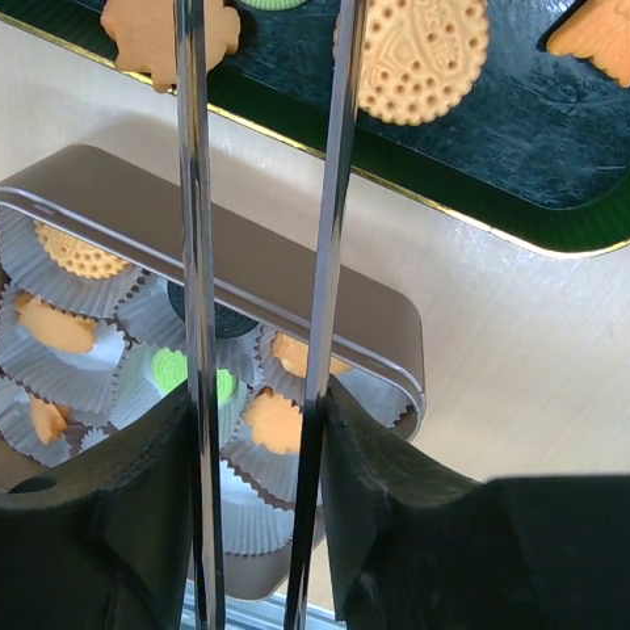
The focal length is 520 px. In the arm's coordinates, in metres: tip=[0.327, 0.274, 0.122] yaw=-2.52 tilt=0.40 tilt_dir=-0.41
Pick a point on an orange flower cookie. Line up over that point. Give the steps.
Orange flower cookie: at (141, 25)
Spot straight below the gripper: (288, 318)
Gap right in the image ≈ -0.052 m
Gap up in the image ≈ 0.090 m
Image right, in the arm's axes = (cos(yaw), sin(yaw)) = (cos(-2.52), sin(-2.52)) = (-0.813, -0.582)
Image up, in the arm's axes = (-sin(yaw), cos(yaw)) = (0.582, -0.813)
Move = gap right × image right + gap up × image up = -0.052 × (-0.813, -0.582) + 0.090 × (0.582, -0.813) = (0.095, -0.043) m
New position = tip + move = (0.327, 0.274) + (0.095, -0.043) = (0.422, 0.231) m
Length of the move = √(0.095² + (-0.043)²) = 0.104 m
Lined up before the move (within 0.02 m)? 0.104 ≥ 0.02, so no
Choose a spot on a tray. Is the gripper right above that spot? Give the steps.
Tray: at (567, 163)
Spot straight below the gripper: (288, 318)
Gap right in the image ≈ 0.091 m
Gap up in the image ≈ 0.046 m
Image right, in the arm's axes = (cos(yaw), sin(yaw)) = (cos(-2.52), sin(-2.52)) = (-0.813, -0.582)
Image up, in the arm's axes = (-sin(yaw), cos(yaw)) = (0.582, -0.813)
Move = gap right × image right + gap up × image up = 0.091 × (-0.813, -0.582) + 0.046 × (0.582, -0.813) = (-0.047, -0.090) m
New position = tip + move = (0.327, 0.274) + (-0.047, -0.090) = (0.280, 0.184) m
Length of the move = √((-0.047)² + (-0.090)²) = 0.102 m
Lined up (within 0.02 m)? 0.102 ≥ 0.02, so no
